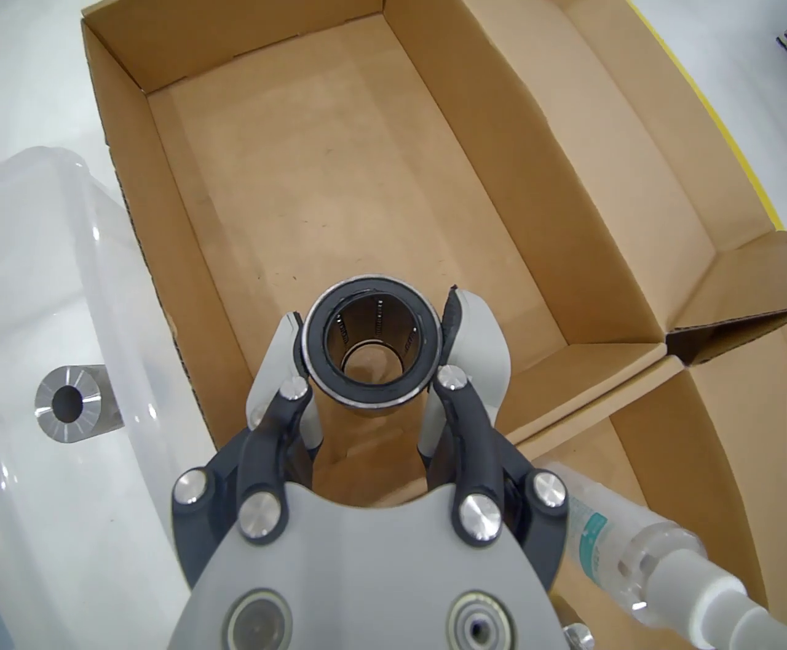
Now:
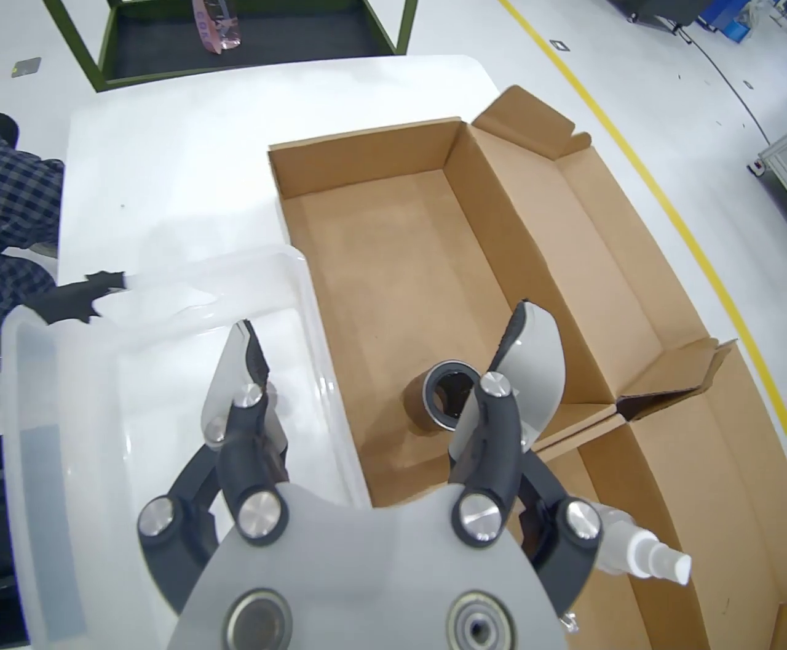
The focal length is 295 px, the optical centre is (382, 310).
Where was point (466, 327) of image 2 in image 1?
[433, 249]
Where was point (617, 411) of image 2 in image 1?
[669, 352]
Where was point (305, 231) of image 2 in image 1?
[180, 137]
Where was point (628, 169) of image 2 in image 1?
hidden
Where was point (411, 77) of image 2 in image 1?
out of view
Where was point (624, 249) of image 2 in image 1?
[660, 114]
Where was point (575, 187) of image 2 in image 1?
[586, 30]
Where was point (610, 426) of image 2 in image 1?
[660, 377]
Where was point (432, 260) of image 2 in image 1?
[374, 153]
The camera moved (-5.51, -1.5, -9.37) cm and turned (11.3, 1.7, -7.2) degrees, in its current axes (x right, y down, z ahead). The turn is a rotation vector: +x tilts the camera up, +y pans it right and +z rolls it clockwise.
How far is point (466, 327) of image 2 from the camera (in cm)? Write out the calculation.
Same point in image 1: (433, 249)
Lens distortion: small
Without the rotation = (433, 249) rotated by (-11.3, -1.7, 7.2) degrees = (427, 314)
Shift in x = 427 - 466 = -39 px
Pixels from centre = 427 - 382 = 45 px
Depth = (focal length × move right - pixels from centre × move ahead) / shift = (295 × (-5.51) - 45 × (-9.37)) / (-39) = (-1625.45 - (-421.65)) / (-39) = -1203.8 / (-39) = 30.9 cm
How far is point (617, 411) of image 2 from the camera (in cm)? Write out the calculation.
Same point in image 1: (669, 352)
Lens distortion: too large to triangulate
Depth ≈ 22.6 cm
